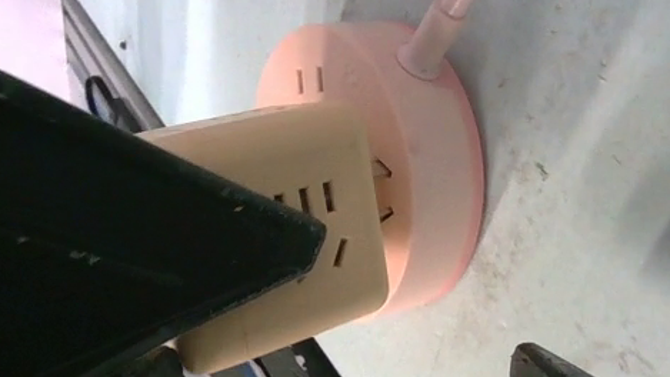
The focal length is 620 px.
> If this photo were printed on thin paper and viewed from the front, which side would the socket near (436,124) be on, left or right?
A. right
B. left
A
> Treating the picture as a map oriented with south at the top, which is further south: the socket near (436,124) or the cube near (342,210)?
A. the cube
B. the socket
B
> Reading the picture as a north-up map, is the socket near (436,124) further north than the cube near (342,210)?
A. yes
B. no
A
